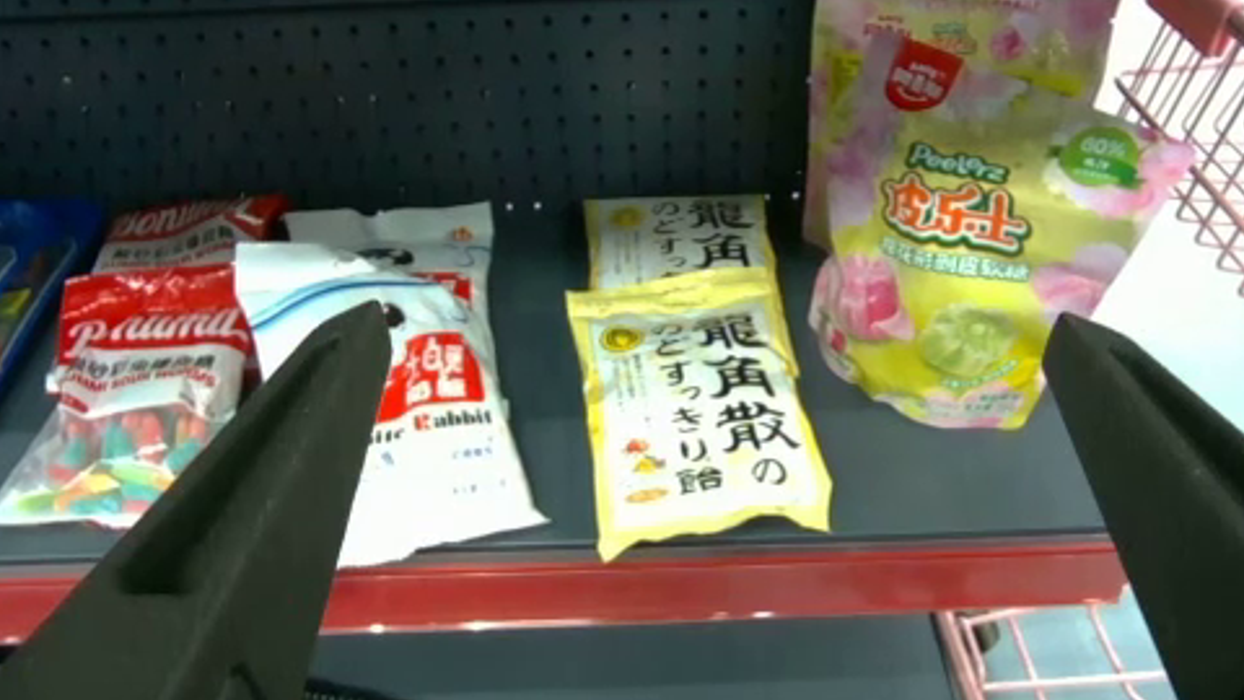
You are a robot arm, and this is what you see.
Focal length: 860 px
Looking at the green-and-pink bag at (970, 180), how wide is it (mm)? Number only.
144
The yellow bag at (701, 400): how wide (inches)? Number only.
4.4
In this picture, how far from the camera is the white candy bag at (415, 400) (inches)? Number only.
17.0
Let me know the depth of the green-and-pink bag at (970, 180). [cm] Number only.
40.5
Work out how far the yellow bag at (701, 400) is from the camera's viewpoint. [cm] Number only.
46.7
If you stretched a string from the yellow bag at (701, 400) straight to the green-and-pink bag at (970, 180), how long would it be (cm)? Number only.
17.6
